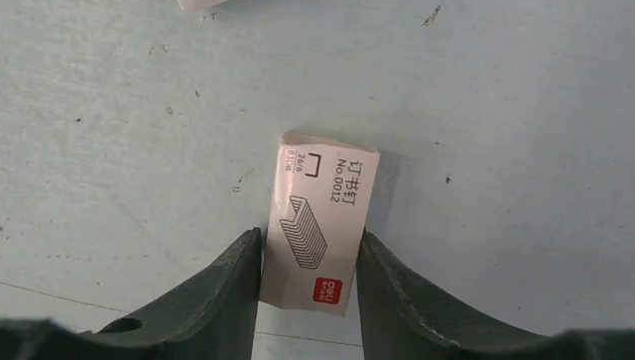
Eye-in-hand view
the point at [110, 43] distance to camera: 0.137 m.
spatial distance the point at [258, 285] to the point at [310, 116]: 0.057 m.
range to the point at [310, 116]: 0.144 m.
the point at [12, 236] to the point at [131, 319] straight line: 0.106 m.
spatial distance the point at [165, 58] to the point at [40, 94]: 0.043 m.
